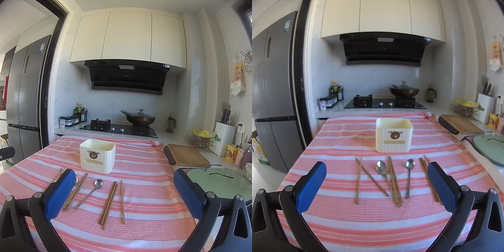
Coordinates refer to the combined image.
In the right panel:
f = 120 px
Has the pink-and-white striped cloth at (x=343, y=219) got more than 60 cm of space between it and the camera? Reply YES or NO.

NO

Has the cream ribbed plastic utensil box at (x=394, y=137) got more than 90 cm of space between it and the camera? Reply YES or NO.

NO

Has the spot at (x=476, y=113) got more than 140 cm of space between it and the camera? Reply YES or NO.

NO

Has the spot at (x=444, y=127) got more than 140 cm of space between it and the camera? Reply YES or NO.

NO

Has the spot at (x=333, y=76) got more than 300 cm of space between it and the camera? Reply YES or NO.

NO

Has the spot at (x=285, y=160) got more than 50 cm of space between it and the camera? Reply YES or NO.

YES

